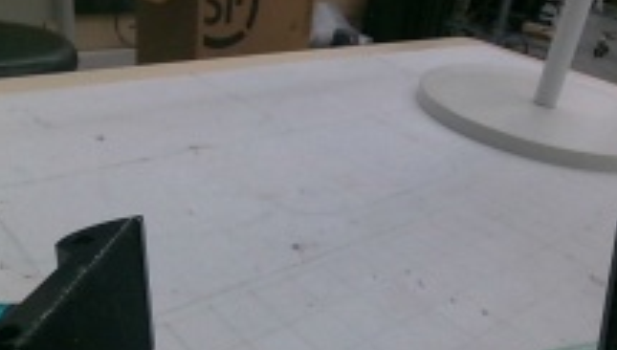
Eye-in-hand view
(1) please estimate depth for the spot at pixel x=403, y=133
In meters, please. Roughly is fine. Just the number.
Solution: 0.44
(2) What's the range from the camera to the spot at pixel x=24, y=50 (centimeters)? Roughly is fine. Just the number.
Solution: 119
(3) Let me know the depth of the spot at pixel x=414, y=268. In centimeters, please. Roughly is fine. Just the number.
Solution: 29
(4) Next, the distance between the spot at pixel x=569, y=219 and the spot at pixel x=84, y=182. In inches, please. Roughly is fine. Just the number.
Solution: 11
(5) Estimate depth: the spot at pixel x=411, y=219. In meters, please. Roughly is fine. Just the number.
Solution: 0.33
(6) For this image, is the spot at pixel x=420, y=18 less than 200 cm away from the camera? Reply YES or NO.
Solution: YES.
